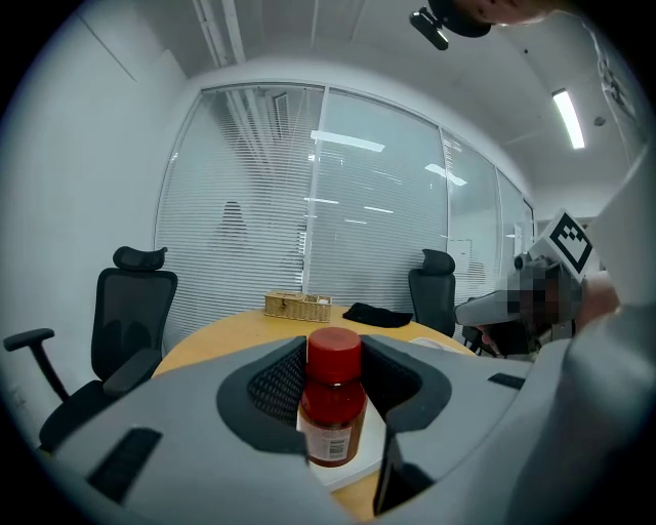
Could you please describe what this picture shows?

A gripper's jaws are around a red-capped bottle at a wooden table, with a basket, a dark cloth, office chairs and glass partitions with blinds behind it.

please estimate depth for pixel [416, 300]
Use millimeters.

833 millimetres

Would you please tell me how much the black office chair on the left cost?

Sorry, I can't tell from the photo.

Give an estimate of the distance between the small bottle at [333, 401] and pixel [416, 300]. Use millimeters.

933 millimetres

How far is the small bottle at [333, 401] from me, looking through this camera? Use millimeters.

72 millimetres

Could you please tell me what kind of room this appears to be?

An office or meeting room.

